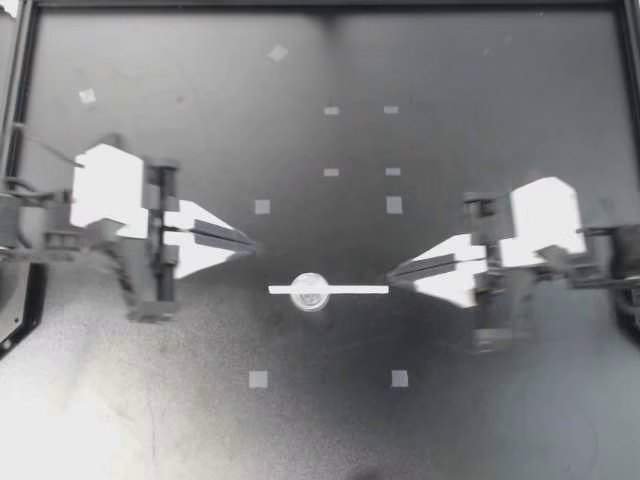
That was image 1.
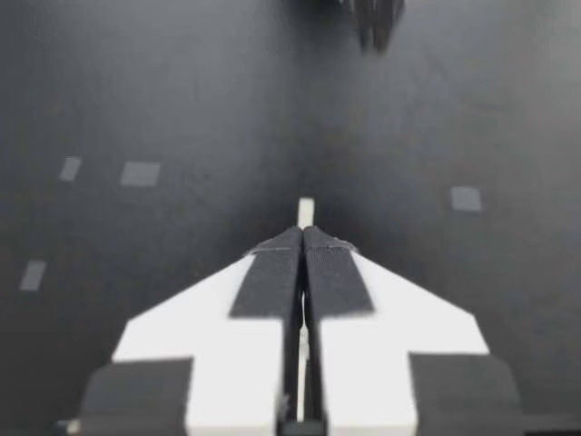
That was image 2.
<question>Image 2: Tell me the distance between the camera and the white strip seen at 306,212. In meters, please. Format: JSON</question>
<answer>{"result_m": 0.371}</answer>
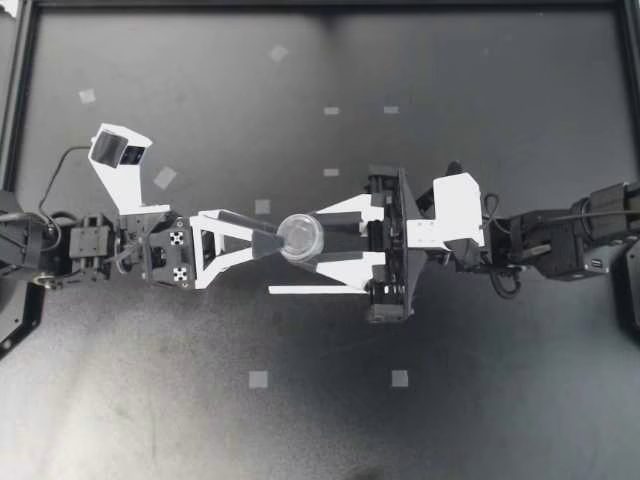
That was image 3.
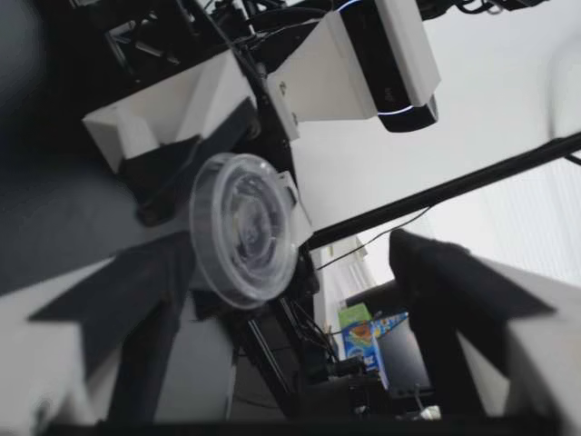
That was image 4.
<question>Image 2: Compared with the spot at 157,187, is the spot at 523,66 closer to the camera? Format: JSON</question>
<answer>{"result": false}</answer>
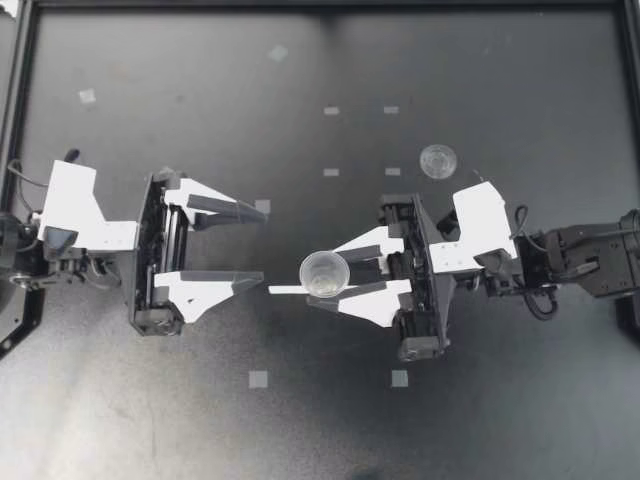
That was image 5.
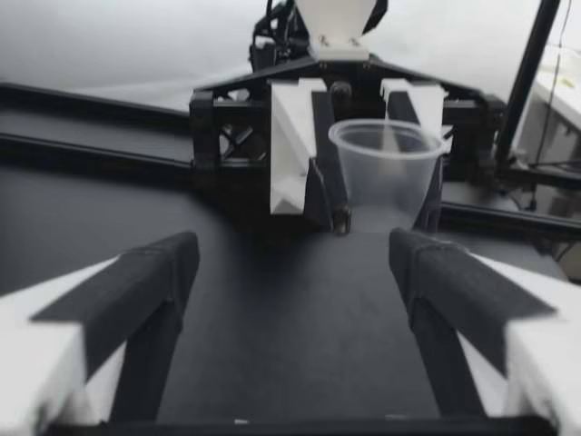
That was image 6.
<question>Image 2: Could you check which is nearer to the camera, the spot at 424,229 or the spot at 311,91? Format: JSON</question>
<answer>{"result": "spot at 424,229"}</answer>
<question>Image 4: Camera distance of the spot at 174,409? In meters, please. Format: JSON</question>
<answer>{"result_m": 0.488}</answer>
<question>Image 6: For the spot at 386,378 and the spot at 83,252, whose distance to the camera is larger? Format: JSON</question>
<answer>{"result": "spot at 83,252"}</answer>
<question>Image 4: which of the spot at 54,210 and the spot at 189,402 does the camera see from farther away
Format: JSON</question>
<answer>{"result": "spot at 189,402"}</answer>
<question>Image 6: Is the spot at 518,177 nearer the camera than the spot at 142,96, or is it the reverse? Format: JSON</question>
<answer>{"result": "spot at 518,177"}</answer>
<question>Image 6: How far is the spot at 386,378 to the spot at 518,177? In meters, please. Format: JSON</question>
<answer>{"result_m": 0.458}</answer>
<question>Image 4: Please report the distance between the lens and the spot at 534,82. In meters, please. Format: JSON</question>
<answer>{"result_m": 0.774}</answer>
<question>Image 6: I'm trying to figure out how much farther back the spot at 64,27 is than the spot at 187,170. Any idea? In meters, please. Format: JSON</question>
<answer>{"result_m": 0.224}</answer>
